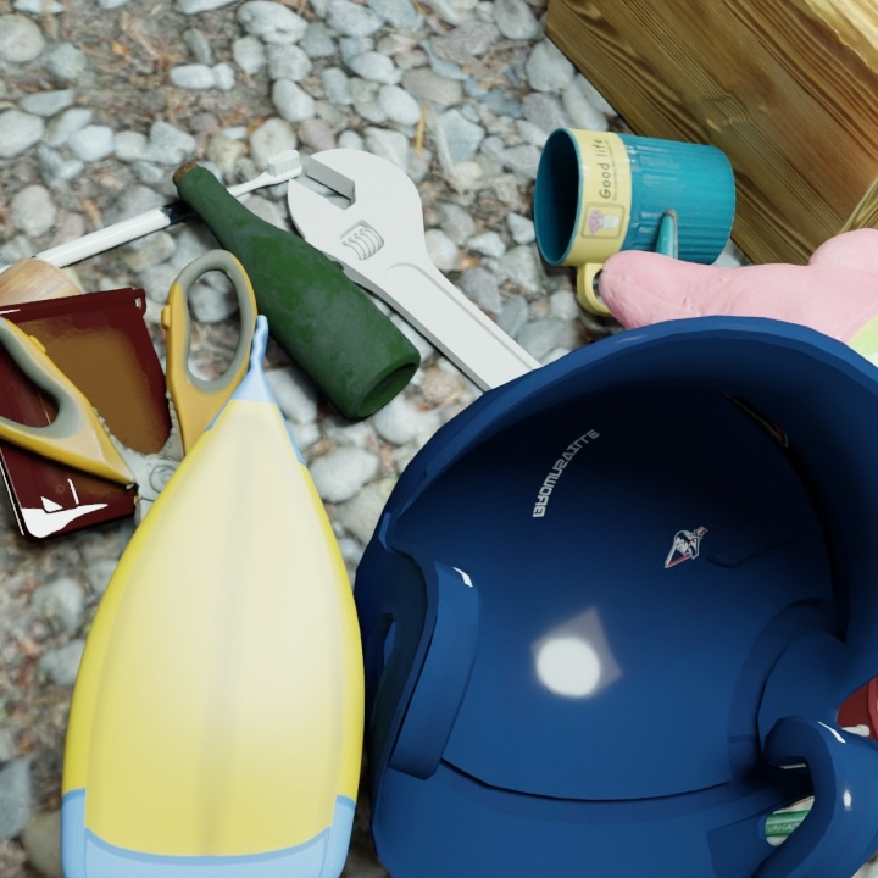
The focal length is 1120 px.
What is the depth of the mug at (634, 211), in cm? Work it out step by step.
Edges: (532, 214), (735, 214)
Real size ≈ 12.8 cm
Size in the image = 735 - 532 = 203 px
Distance = focal length * real size / size in the image = 1120 * 12.8 / 203 = 70.6 cm
